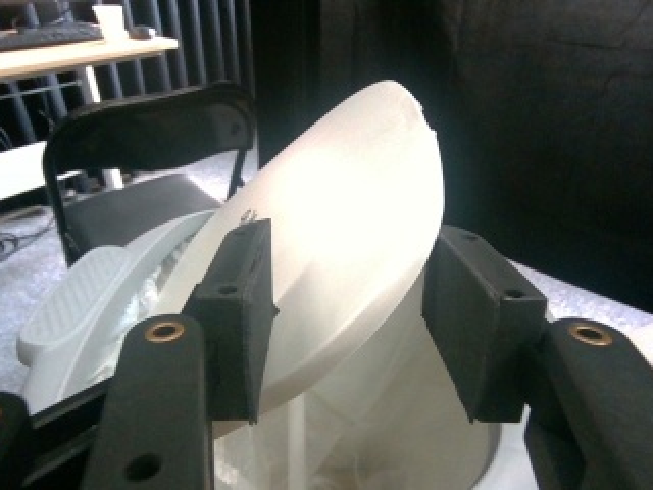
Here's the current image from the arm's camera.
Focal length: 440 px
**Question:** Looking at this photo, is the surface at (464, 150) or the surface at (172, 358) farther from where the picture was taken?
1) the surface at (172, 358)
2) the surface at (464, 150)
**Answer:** 2)

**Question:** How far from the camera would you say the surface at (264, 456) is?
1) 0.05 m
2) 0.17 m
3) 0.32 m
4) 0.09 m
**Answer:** 3)

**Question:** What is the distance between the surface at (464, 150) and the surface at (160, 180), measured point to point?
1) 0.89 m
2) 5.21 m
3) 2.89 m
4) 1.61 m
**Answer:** 1)

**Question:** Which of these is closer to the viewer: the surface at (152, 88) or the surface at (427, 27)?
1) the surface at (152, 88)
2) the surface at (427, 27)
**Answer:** 2)

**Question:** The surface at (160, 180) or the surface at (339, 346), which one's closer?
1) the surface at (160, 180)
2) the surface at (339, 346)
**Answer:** 2)

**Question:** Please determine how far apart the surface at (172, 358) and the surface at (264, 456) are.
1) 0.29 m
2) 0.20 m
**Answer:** 1)

